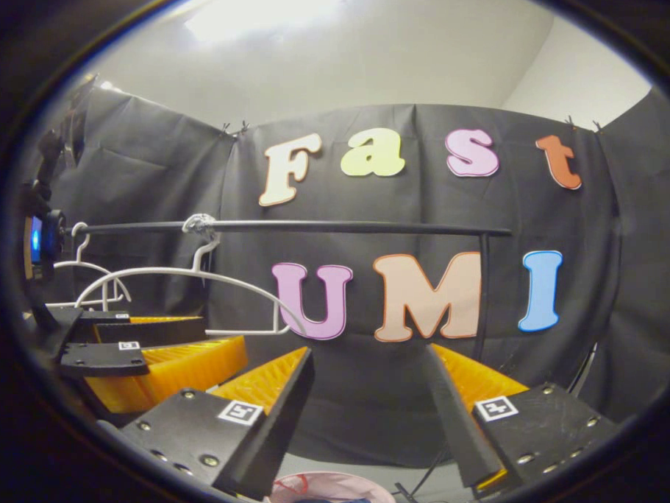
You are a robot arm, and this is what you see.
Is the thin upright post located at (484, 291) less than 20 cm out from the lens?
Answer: Nope
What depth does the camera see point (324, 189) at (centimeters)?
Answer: 82.4
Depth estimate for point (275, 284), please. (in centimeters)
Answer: 80.5
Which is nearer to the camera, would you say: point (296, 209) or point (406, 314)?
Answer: point (406, 314)
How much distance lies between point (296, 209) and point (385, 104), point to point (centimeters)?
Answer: 67.6
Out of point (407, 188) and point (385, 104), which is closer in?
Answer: point (407, 188)
